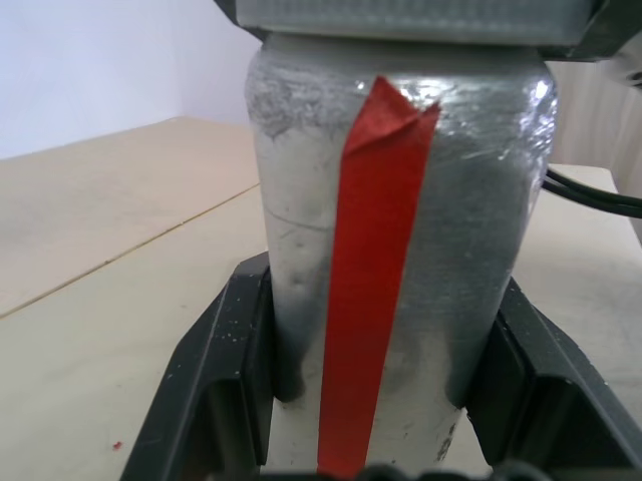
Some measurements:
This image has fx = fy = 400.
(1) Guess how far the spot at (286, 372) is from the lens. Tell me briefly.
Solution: 0.076 m, roughly.
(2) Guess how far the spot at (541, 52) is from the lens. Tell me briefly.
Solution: 0.060 m, roughly.
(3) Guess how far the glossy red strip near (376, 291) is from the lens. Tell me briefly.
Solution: 0.058 m, roughly.
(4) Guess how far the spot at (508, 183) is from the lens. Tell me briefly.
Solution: 0.055 m, roughly.
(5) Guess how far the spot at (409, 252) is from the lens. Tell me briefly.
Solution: 0.056 m, roughly.
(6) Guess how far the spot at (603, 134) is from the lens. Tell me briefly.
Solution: 0.892 m, roughly.
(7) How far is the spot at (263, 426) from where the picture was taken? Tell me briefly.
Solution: 0.067 m.
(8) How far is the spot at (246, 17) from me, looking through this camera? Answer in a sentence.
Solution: It's about 0.058 m away.
